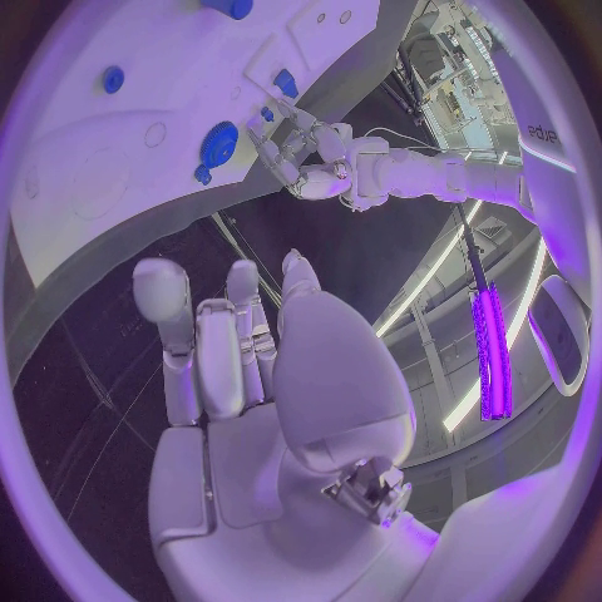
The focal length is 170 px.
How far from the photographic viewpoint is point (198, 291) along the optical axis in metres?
0.688

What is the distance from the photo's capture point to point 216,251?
0.788 metres

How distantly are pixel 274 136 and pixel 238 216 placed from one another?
0.668 meters

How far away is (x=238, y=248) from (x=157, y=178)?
31.22 inches

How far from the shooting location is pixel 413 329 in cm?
253.5

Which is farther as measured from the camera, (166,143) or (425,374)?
(425,374)

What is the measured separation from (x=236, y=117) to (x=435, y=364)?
99.43 inches

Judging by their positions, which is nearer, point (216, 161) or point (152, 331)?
point (216, 161)

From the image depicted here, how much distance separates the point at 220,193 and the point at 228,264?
56.7 centimetres

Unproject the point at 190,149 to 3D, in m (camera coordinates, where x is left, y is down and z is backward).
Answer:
(0.134, -0.153, -0.158)

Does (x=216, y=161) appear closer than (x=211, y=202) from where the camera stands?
Yes

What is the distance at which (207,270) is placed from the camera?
29.03 inches

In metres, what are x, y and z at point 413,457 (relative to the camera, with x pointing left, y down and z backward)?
(-1.363, 1.459, -1.350)

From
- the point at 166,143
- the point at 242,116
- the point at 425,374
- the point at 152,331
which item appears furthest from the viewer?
the point at 425,374

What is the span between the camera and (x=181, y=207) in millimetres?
232

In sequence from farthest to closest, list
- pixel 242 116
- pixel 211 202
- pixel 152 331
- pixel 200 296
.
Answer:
pixel 200 296 > pixel 152 331 > pixel 211 202 > pixel 242 116

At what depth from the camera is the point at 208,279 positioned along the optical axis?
74.1cm

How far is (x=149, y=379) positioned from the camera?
463mm

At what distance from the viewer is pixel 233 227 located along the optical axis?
89.0cm

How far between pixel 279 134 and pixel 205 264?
0.594 metres

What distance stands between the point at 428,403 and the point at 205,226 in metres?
2.739

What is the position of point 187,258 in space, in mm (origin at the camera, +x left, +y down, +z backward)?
(473, -144, -646)

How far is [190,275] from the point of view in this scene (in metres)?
0.653
